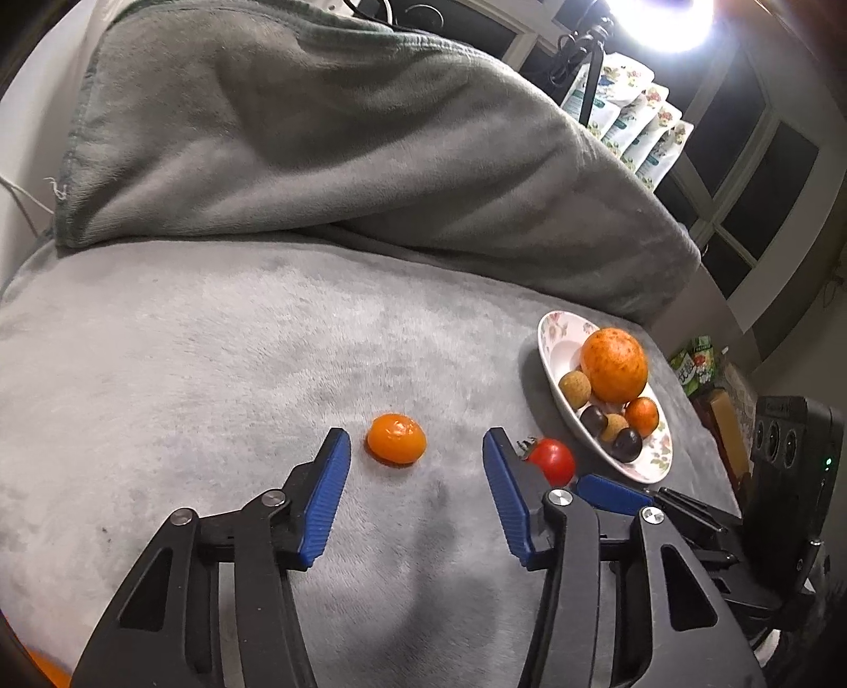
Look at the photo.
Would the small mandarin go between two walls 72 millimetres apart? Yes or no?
yes
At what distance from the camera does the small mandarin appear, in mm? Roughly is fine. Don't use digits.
one hundred forty-seven millimetres
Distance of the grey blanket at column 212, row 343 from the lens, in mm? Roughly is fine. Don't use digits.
one hundred fifty millimetres
